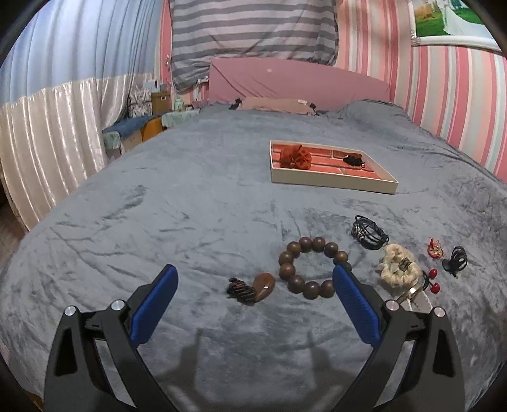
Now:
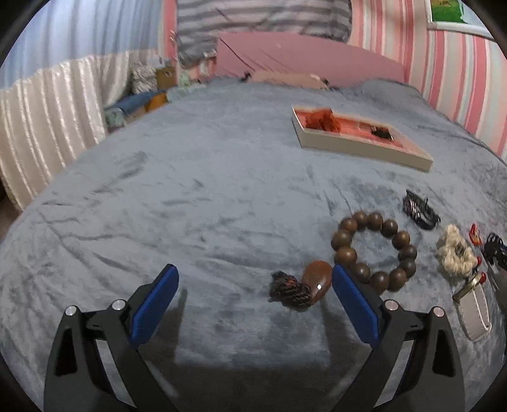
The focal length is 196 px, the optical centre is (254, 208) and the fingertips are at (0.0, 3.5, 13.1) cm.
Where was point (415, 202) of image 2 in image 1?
[361, 226]
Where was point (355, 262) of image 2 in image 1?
[294, 274]
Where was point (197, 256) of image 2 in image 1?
[182, 268]
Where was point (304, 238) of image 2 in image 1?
[258, 257]
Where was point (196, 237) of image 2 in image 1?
[183, 255]
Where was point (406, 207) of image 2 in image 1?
[353, 231]
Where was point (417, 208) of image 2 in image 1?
[362, 231]
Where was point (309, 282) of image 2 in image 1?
[256, 287]
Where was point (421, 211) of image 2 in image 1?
[365, 234]
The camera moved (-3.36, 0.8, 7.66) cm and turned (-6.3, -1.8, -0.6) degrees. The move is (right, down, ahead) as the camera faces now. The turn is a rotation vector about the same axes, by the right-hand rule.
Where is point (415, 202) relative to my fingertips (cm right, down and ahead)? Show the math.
Same point in image 1: (361, 226)
Lens distortion: too large to triangulate
Estimated depth ≈ 18.9 cm
Right of the camera ≈ 20.9 cm
Down from the camera ≈ -0.8 cm
From the fingertips = (right, down, depth) - fingertips = (20.9, -0.8, 18.9) - (0.0, 3.5, 13.1) = (20.9, -4.3, 5.8) cm
Between the fingers? no
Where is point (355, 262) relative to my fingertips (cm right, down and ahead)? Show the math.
Same point in image 1: (294, 274)
Lens distortion: too large to triangulate
Estimated depth ≈ 14.6 cm
Right of the camera ≈ 8.6 cm
Down from the camera ≈ 4.6 cm
From the fingertips = (right, down, depth) - fingertips = (8.6, 4.6, 14.6) - (0.0, 3.5, 13.1) = (8.6, 1.1, 1.5) cm
Between the fingers? no
